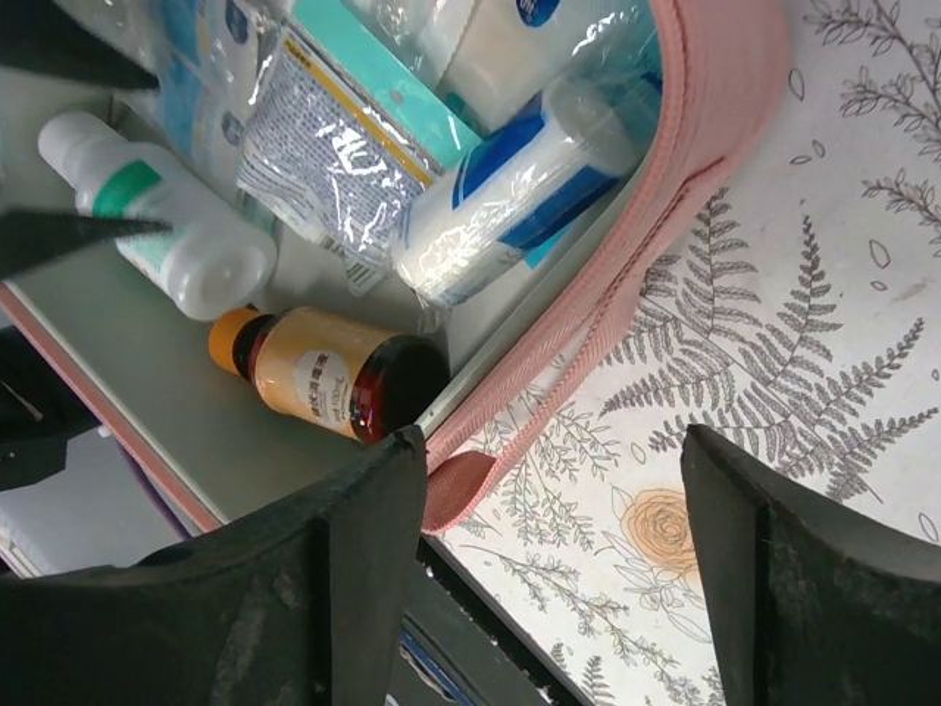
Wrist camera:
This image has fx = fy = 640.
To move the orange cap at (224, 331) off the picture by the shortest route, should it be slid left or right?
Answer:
Left
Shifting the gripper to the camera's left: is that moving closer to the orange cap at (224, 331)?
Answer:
Yes
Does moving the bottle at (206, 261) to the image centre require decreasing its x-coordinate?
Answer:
No
